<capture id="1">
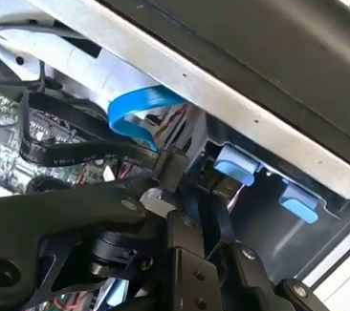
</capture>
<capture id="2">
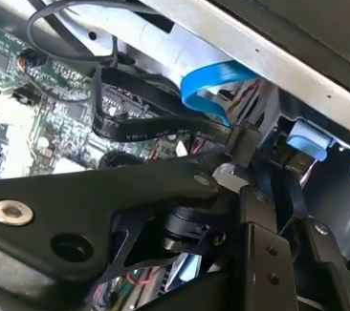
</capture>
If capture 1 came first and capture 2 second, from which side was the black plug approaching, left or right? left
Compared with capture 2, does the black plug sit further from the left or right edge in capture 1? right
